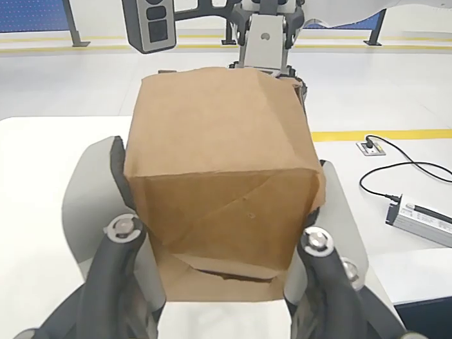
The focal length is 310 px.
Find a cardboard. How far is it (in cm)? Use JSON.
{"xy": [222, 169], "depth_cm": 9.8}
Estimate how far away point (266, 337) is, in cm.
30.7
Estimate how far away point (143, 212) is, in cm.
10.4
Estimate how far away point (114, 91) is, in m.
2.107
